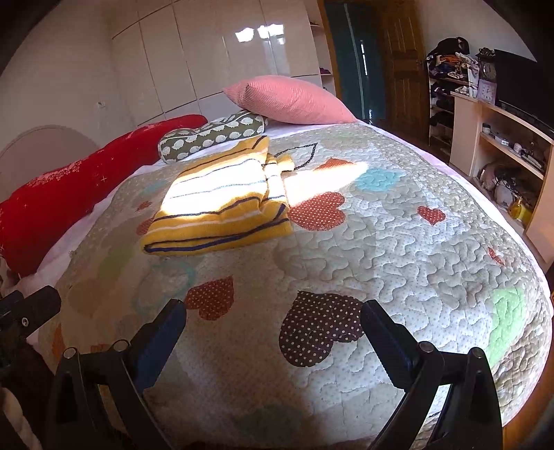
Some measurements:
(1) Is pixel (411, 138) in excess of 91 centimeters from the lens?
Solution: yes
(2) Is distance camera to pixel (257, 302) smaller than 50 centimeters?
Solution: yes
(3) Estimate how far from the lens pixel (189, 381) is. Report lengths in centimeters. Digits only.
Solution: 14.6
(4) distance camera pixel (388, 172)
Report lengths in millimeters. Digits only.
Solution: 330
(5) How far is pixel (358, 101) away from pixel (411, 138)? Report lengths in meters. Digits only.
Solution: 1.107
